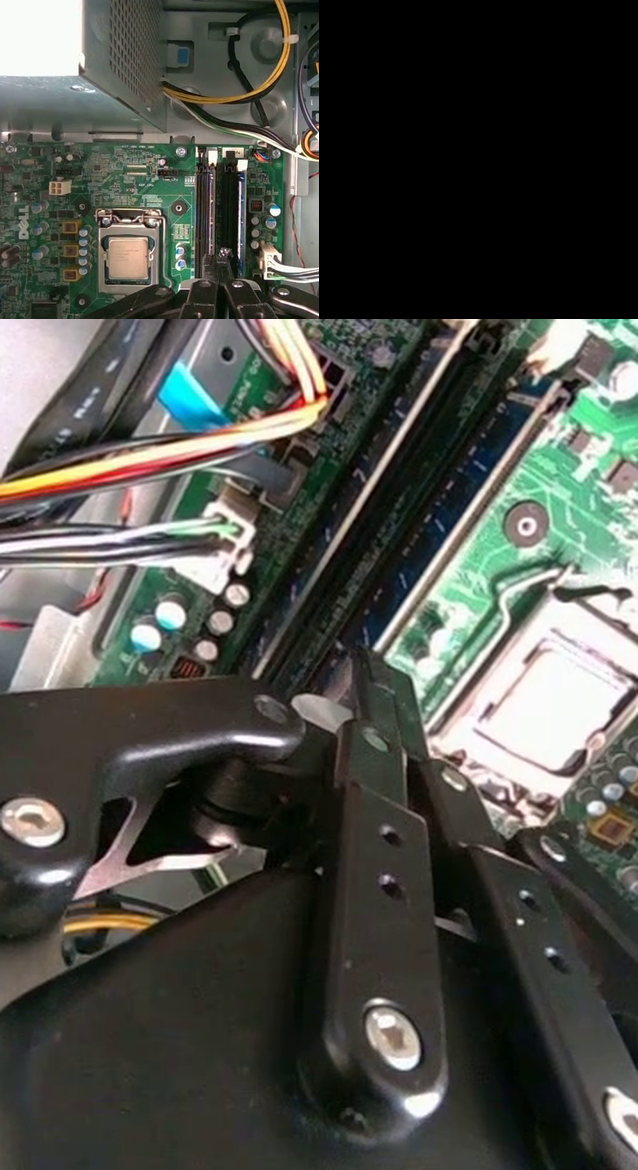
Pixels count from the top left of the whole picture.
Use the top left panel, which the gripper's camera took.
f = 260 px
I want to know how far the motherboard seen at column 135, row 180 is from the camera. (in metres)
0.203 metres.
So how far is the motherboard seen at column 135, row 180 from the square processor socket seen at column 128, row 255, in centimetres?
5.7 centimetres.
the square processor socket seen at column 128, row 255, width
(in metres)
0.031 metres.
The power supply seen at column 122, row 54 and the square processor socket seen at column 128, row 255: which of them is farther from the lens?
The square processor socket.
